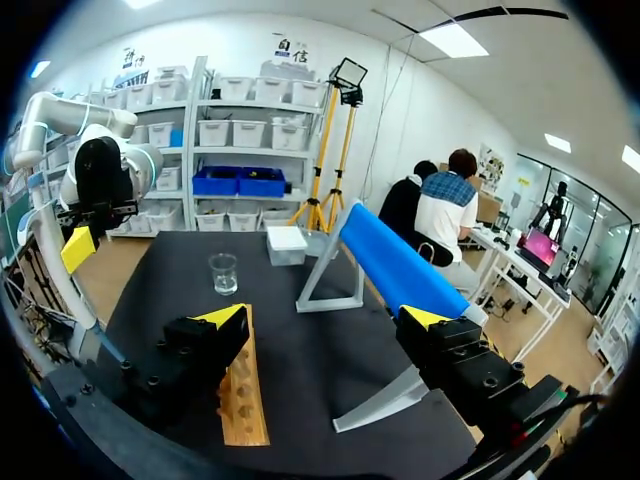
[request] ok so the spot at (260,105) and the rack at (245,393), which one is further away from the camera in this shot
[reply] My answer is the spot at (260,105).
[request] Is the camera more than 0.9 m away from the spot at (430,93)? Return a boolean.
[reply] True
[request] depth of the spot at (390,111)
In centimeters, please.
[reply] Estimated at 228.2 cm.
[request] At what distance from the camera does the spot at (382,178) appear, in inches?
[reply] Close to 106.2 in.
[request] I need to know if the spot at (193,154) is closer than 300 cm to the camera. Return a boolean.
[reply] True
